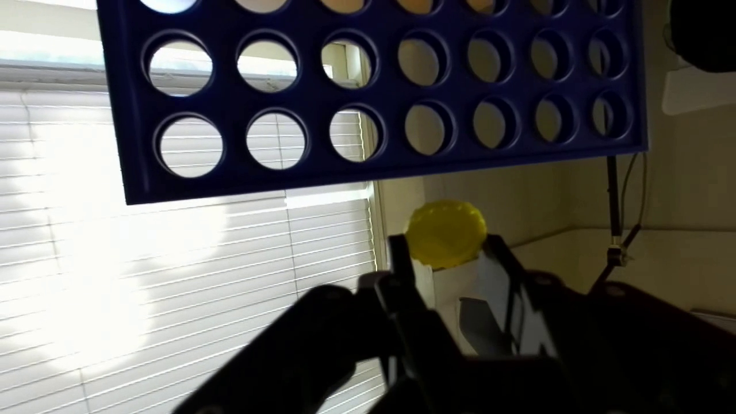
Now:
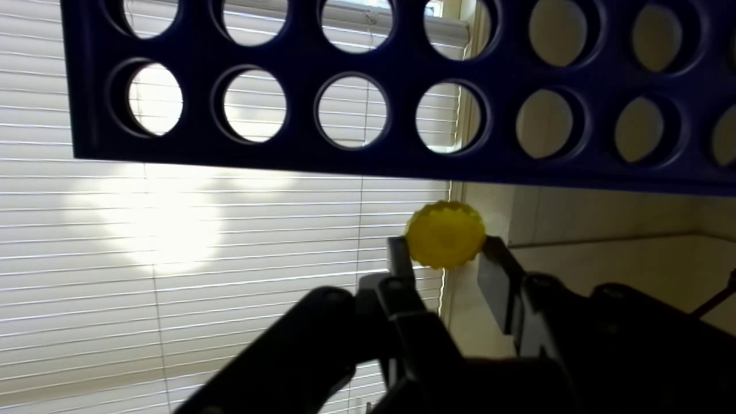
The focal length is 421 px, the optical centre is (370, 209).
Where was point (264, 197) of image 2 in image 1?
[195, 269]
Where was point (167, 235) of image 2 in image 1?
[92, 331]
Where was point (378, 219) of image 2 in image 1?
[312, 269]
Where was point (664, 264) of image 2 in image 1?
[555, 259]
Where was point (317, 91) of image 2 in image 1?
[329, 121]
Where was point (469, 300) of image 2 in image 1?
hidden
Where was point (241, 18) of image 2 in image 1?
hidden
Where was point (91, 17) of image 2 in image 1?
[136, 84]
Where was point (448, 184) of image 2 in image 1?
[369, 223]
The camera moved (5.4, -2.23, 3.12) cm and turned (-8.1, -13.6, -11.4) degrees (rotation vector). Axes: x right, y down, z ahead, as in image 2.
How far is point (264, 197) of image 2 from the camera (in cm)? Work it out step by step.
Same point in image 1: (195, 269)
Lens distortion: small
With the camera's turn undone = (195, 269) rotated by (8.1, 13.6, 11.4) degrees = (302, 184)
Disparity in x = 302 - 264 = 38 px
Pixels from centre = 302 - 370 = -68 px
Depth = (focal length * move right - pixels from centre * move ahead) / disparity = (421 * 5.4 - (-68) * 3.12) / 38 = (2273.4 - (-212.16)) / 38 = 2485.56 / 38 = 65.4 cm
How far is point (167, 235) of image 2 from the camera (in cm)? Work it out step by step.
Same point in image 1: (92, 331)
Lens distortion: small
With the camera's turn undone = (92, 331) rotated by (8.1, 13.6, 11.4) degrees = (212, 219)
Disparity in x = 212 - 167 = 45 px
Pixels from centre = 212 - 370 = -158 px
Depth = (focal length * move right - pixels from centre * move ahead) / disparity = (421 * 5.4 - (-158) * 3.12) / 45 = (2273.4 - (-492.96)) / 45 = 2766.36 / 45 = 61.5 cm
